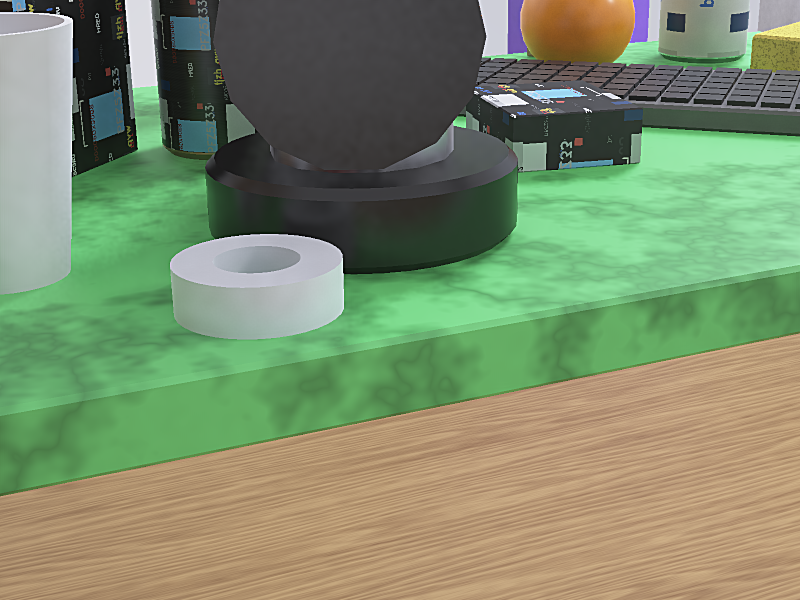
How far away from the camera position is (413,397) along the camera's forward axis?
17.69 inches

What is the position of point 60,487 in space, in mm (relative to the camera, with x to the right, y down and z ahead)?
(-570, 315, 2136)

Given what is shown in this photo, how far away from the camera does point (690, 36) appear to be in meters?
0.947

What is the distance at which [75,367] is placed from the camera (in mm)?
420

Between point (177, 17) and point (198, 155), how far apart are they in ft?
0.241

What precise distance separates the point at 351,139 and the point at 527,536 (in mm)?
1545

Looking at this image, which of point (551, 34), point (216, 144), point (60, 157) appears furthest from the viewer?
point (551, 34)

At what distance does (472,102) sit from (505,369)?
0.282 m

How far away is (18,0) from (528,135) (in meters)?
0.256

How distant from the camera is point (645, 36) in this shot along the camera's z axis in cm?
322.2

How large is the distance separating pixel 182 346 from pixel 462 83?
0.148m

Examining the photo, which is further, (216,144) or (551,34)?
(551,34)

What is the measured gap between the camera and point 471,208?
0.510 meters

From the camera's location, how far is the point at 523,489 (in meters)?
2.105

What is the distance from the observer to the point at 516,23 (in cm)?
341.5

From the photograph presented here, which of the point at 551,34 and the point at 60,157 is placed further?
the point at 551,34

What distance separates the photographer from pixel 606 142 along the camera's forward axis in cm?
65.8

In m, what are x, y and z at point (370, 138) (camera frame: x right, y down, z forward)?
(-0.011, -0.063, 0.494)

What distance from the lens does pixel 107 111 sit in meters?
0.681

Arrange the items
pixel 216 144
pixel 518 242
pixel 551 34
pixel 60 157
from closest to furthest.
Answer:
pixel 60 157
pixel 518 242
pixel 216 144
pixel 551 34

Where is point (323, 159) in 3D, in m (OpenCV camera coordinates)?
(-0.030, -0.055, 0.498)

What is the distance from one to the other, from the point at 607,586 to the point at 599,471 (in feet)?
1.163
